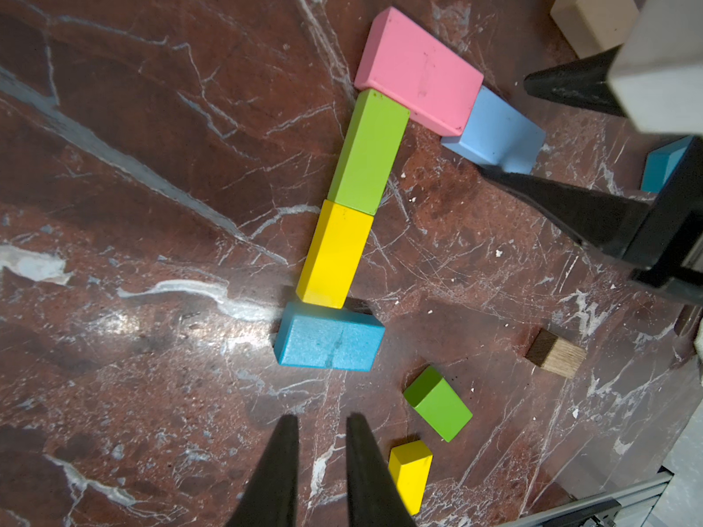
| the spot at pixel (511,354) depth from viewpoint | 27 cm |
| the spot at pixel (337,479) compared to the spot at pixel (599,301), nearer | The spot at pixel (337,479) |
| the spot at pixel (424,240) range from camera | 19 cm |
